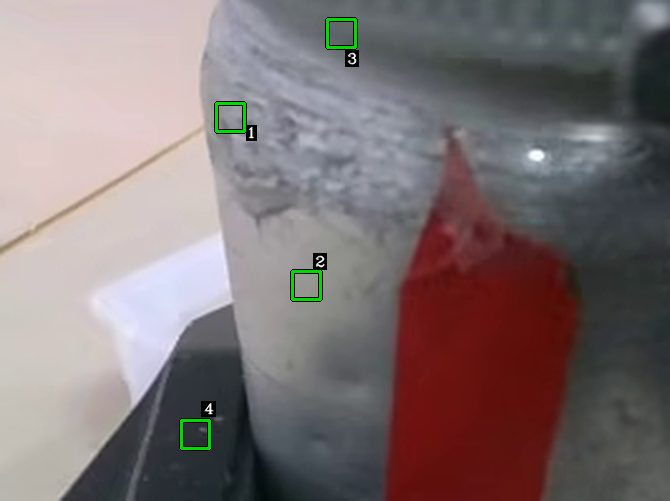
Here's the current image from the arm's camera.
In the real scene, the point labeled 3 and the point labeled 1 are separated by 0.4 inches, point to point.
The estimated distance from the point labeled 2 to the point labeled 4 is 0.7 inches.
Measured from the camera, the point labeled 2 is 2.3 inches away.
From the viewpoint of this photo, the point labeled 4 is 2.7 inches away.
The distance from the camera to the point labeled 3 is 2.1 inches.
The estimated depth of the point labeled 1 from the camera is 2.3 inches.
